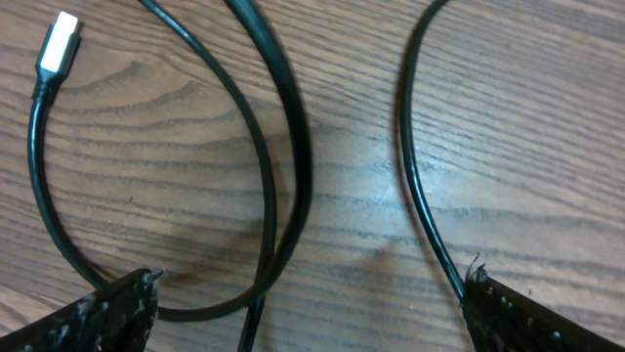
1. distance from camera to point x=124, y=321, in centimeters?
8.1 centimeters.
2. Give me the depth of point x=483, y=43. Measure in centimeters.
15.0 centimeters.
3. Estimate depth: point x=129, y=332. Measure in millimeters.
84 millimeters.
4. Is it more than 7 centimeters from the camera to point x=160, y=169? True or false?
True.
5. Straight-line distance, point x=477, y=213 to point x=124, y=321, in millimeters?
141 millimeters.
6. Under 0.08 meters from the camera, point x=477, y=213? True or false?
False.
